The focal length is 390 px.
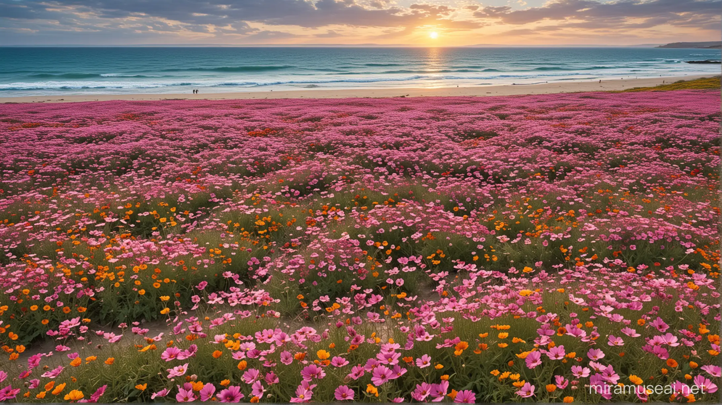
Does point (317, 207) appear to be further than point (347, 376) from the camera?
Yes

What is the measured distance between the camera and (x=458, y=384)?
106 inches

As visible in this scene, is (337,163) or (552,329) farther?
(337,163)

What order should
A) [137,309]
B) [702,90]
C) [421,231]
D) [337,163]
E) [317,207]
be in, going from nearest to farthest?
[137,309] < [421,231] < [317,207] < [337,163] < [702,90]

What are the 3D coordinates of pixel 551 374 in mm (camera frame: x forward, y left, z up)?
(2500, -1224, -1103)

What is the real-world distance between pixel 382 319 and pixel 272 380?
1241 mm

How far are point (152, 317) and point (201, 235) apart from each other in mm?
1522

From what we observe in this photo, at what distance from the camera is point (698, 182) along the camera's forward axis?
7.49m

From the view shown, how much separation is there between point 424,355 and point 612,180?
284 inches

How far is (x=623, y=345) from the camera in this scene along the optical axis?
2.73 m

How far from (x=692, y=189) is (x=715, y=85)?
3089 cm

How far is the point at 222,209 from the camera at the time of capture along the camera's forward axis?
23.1 ft

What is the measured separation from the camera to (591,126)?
13.0 meters

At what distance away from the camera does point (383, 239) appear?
5.64 metres

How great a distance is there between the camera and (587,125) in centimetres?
1315

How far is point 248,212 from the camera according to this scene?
6.08 metres

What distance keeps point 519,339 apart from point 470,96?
27785 millimetres

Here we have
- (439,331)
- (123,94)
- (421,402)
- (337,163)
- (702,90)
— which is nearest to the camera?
(421,402)

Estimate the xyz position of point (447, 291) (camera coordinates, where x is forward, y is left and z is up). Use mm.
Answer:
(4285, -946, -971)

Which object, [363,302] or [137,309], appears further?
[137,309]

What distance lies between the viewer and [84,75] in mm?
60438

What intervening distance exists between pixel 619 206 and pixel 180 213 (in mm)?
7354

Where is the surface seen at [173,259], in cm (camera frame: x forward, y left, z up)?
(482, 232, -71)
